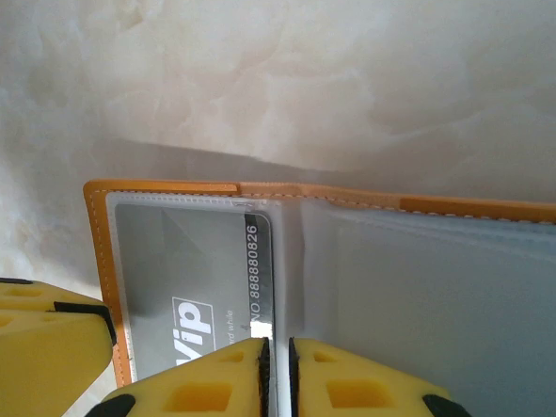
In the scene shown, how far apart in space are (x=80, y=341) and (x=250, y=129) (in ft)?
0.246

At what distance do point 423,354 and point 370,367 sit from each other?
1.5 centimetres

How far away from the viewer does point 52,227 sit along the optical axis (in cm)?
17.8

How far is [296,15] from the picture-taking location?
0.286 ft

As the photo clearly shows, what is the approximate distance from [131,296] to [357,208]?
0.082 m

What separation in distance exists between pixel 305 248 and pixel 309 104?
35 millimetres

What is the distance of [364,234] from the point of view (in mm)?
81

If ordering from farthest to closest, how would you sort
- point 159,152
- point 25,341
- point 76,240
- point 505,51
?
point 76,240 → point 159,152 → point 25,341 → point 505,51

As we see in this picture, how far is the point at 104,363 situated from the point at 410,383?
0.087 meters

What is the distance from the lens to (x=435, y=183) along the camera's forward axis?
3.05 inches

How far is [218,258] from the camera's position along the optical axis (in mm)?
101

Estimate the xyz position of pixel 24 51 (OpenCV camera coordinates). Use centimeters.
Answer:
(-10.9, -6.8, 15.9)

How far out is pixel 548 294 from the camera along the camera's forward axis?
6.5 centimetres

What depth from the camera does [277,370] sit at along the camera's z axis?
9.8cm

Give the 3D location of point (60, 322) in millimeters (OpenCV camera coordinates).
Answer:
(-58, 30, 97)

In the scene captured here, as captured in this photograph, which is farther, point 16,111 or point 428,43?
point 16,111

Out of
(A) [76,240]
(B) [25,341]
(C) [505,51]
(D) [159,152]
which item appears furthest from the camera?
(A) [76,240]

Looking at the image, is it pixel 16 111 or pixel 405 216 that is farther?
pixel 16 111

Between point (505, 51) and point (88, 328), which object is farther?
point (88, 328)

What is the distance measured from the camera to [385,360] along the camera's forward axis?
0.273 ft

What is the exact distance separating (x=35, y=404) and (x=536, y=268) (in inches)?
4.49

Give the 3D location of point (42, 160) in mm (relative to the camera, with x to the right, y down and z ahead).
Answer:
(-109, -22, 170)

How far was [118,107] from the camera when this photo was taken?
0.131m
